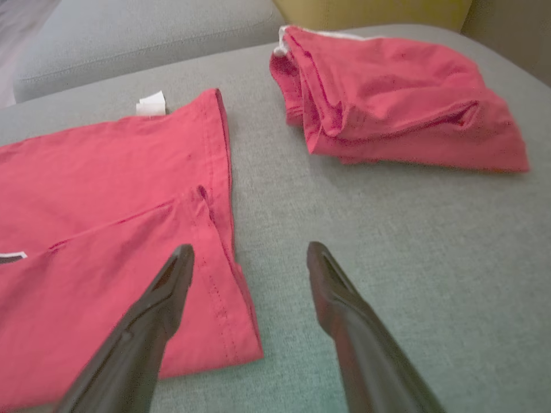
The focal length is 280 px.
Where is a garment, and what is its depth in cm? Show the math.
Pixel: (390, 99)
Edge pixels: (281, 90), (512, 116)
Span in pixels = √((512 - 281)² + (116 - 90)²) = 232 px
True span ≈ 15.5 cm
Distance from the camera = focal length · true span / span in pixels = 280 · 15.5 / 232 = 18.7 cm
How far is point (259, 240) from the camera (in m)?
0.180
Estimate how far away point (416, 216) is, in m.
0.180
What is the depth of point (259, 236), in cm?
18.1
